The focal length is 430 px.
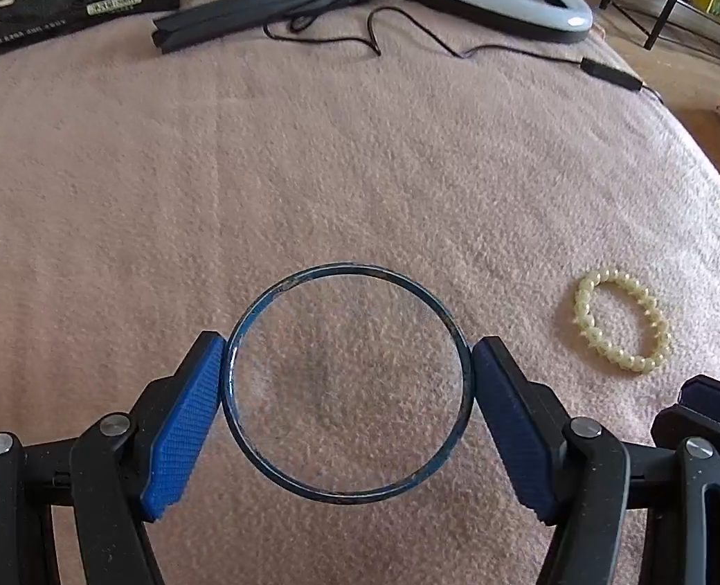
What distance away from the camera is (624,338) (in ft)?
0.61

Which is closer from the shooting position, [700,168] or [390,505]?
[390,505]

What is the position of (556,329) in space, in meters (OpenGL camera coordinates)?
(0.090, -0.019, -0.182)

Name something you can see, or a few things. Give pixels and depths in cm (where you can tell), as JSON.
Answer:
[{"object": "folded tripod", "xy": [262, 5], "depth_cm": 25.8}, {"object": "thin blue bangle", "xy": [345, 272]}]

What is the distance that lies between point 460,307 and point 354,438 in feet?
0.24

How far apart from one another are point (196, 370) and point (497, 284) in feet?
0.46

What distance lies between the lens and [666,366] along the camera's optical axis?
0.592ft

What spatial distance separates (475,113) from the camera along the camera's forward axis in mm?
250

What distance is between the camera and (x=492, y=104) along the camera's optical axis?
258mm

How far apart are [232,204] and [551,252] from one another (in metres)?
0.16

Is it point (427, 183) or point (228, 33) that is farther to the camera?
point (228, 33)

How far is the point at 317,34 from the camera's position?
27.3 cm

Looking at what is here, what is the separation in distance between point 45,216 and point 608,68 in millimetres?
452

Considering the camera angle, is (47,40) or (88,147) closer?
(88,147)

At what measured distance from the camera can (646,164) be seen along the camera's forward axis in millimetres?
258

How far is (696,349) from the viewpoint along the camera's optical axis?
0.19 meters

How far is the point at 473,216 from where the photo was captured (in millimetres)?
207

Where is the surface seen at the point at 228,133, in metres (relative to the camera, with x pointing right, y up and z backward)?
(-0.072, 0.085, -0.213)
